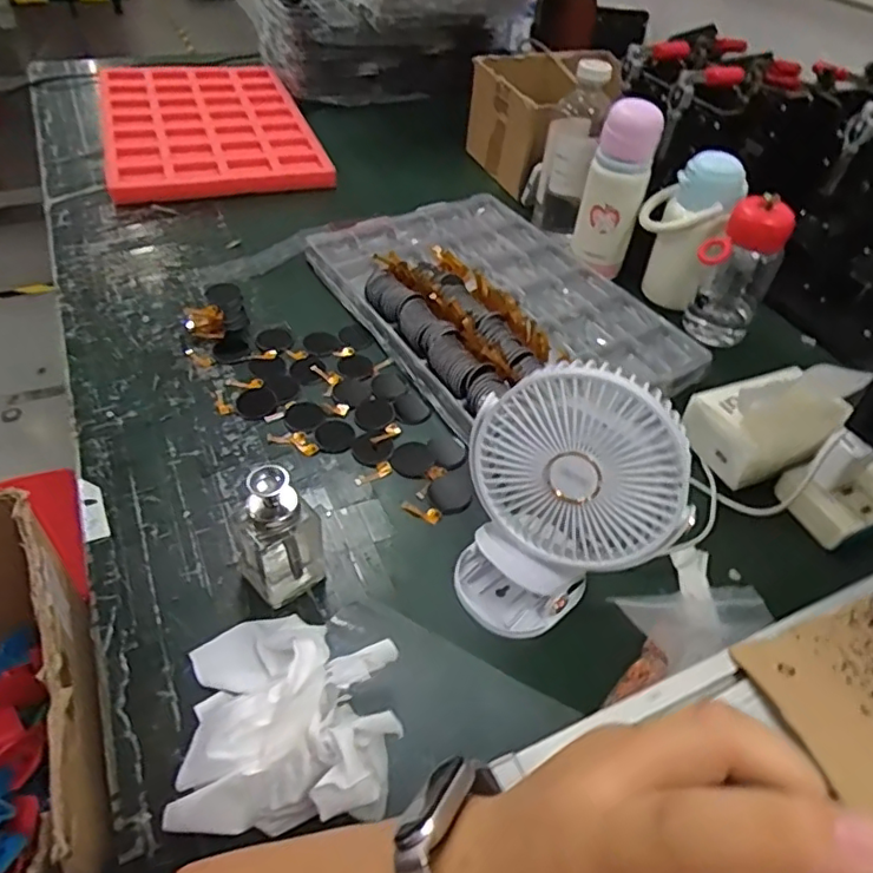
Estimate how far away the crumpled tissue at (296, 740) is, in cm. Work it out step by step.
Endpoints: (193, 735), (402, 735)
Physical size: about 13.7 cm
Size in the image = 402 - 193 = 209 px
Focal length: about 660 px
Distance = focal length * physical size / size in the image = 660 * 13.7 / 209 = 43.3 cm
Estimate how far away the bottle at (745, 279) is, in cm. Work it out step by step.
Endpoints: (775, 194), (701, 343)
Physical size: about 19.3 cm
Size in the image = sqrt((775 - 701)^2 + (343 - 194)^2) = 166 px
Distance = focal length * physical size / size in the image = 660 * 19.3 / 166 = 76.7 cm
